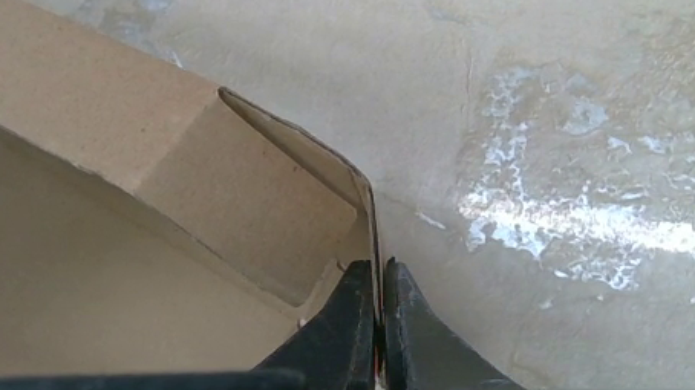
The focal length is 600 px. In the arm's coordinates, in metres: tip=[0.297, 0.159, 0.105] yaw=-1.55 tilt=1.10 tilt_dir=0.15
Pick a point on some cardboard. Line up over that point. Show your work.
Cardboard: pixel (130, 222)
Where the gripper would land: (436, 293)
Gap right in the image: about -0.132 m
Gap up in the image: about 0.032 m
Image right, in the arm's axes = (cos(yaw), sin(yaw)) = (cos(-1.55), sin(-1.55)) = (0.021, -1.000)
Image up, in the arm's axes = (-sin(yaw), cos(yaw)) = (1.000, 0.021)
Move = gap right * image right + gap up * image up = -0.132 * (0.021, -1.000) + 0.032 * (1.000, 0.021) = (0.029, 0.133) m
New position = tip + move = (0.297, 0.159) + (0.029, 0.133) = (0.326, 0.292) m
Length of the move = sqrt(0.029^2 + 0.133^2) = 0.136 m
Already lined up (within 0.02 m)? 0.136 >= 0.02, so no
